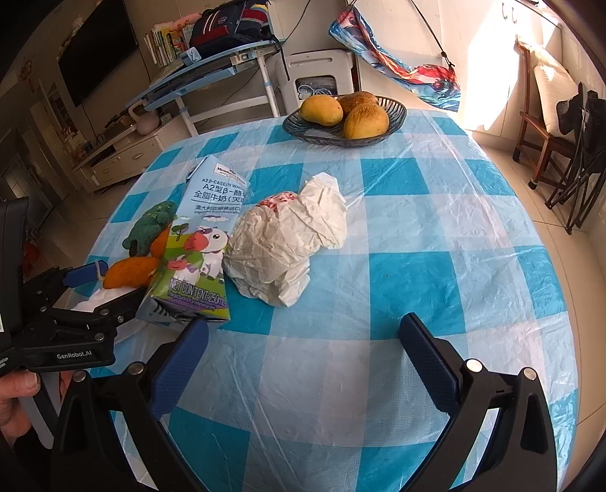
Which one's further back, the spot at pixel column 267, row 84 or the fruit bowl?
spot at pixel column 267, row 84
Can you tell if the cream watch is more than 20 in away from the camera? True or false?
No cream watch in view
